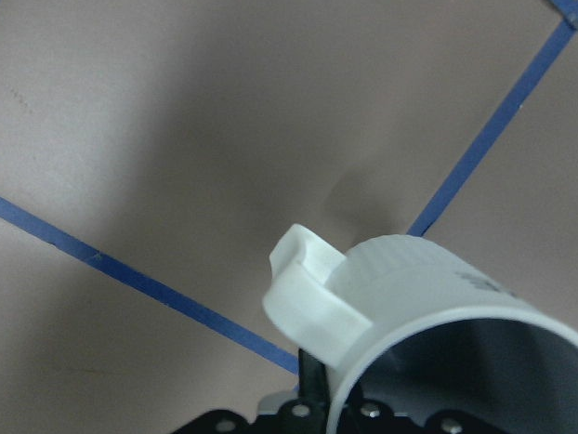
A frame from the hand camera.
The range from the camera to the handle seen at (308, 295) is 12.9 centimetres.
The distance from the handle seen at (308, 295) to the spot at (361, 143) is 11.8 centimetres.
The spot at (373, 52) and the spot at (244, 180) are 9.1 centimetres apart.
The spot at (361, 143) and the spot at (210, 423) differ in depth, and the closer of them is the spot at (210, 423).
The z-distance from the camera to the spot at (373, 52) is 21.5 centimetres.
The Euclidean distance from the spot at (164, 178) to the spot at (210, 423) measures 14.4 centimetres.
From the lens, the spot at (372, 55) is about 21.6 centimetres away.
